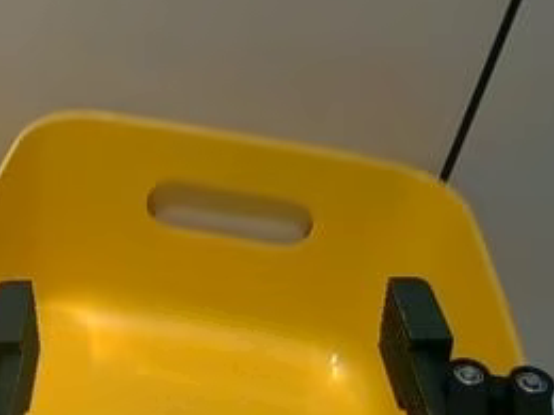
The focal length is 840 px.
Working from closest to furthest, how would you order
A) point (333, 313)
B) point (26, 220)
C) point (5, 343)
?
point (5, 343)
point (26, 220)
point (333, 313)

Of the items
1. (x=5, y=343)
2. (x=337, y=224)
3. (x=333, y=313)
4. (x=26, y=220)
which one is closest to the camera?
(x=5, y=343)

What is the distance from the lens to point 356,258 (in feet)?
1.388

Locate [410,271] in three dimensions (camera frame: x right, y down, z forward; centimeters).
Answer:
(6.1, 2.9, 41.0)

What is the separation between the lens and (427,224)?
0.398 m

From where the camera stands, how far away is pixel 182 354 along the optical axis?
432mm

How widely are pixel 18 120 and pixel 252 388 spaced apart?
0.578 feet

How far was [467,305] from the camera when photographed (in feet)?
1.190

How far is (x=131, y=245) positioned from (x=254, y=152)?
8.2cm

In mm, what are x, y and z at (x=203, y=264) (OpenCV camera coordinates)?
(-38, 29, 426)

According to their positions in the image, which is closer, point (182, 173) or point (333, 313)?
point (182, 173)

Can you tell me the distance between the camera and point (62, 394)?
0.399m

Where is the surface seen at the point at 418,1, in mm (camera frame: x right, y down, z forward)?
(56, -84, 342)

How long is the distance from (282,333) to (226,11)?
180mm

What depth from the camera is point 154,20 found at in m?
0.349

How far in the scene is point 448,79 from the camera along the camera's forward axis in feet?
1.200

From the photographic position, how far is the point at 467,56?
35.8cm

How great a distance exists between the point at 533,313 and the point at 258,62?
199 millimetres

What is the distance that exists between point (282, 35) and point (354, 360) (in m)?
0.181

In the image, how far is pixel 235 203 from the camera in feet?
1.342

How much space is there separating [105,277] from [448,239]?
17.0 centimetres

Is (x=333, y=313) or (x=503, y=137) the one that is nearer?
(x=503, y=137)

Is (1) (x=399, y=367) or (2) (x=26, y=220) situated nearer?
(1) (x=399, y=367)
